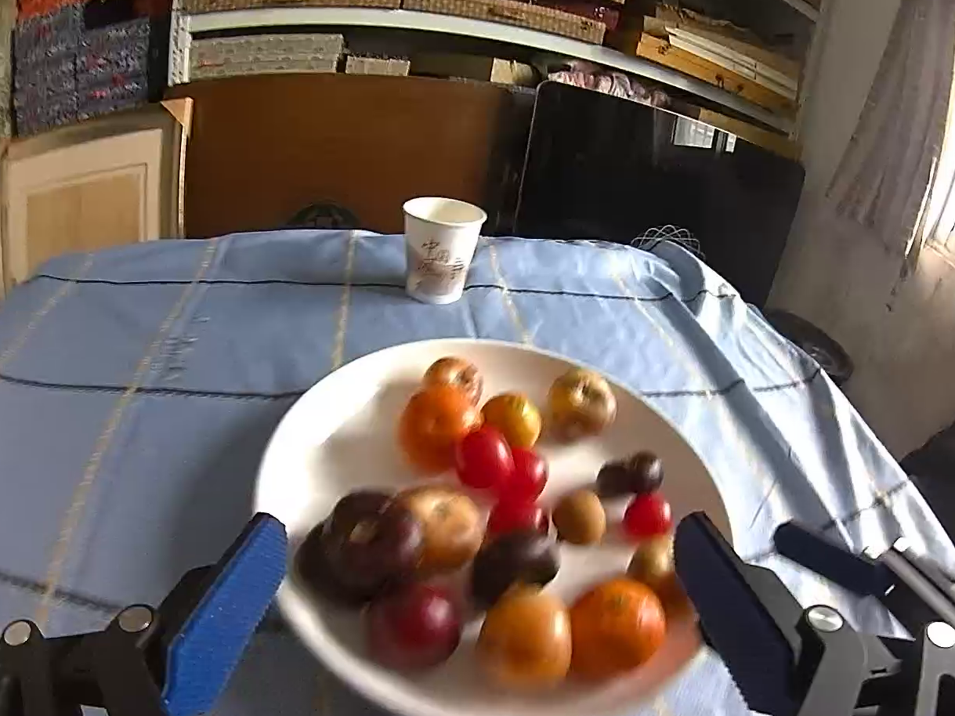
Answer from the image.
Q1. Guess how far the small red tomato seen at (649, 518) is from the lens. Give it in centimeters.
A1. 24.8 cm

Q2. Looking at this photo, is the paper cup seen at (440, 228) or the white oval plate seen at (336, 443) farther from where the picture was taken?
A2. the paper cup

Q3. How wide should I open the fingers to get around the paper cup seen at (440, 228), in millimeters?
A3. 60 mm

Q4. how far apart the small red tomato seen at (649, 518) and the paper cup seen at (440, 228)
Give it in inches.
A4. 11.0 in

